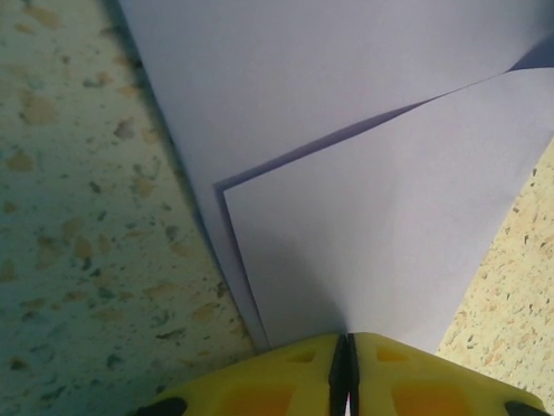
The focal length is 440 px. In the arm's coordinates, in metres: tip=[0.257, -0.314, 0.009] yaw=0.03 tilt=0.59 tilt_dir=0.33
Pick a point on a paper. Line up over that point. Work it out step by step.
Paper: at (286, 38)
Where the gripper would land: (341, 352)
Error right in the picture ~ -0.010 m
Error up in the picture ~ 0.063 m
Picture right, in the arm's axes = (cos(yaw), sin(yaw)) = (cos(0.03), sin(0.03)) = (1.000, 0.030)
Picture up, in the arm's axes = (-sin(yaw), cos(yaw)) = (-0.030, 1.000)
Move = error right * picture right + error up * picture up = -0.010 * (1.000, 0.030) + 0.063 * (-0.030, 1.000) = (-0.012, 0.063) m
Goal = tip + move = (0.257, -0.314) + (-0.012, 0.063) = (0.245, -0.251) m
Length of the move = sqrt((-0.012)**2 + 0.063**2) = 0.064 m
Lined up to begin with (within 0.02 m)? 0.064 >= 0.02, so no
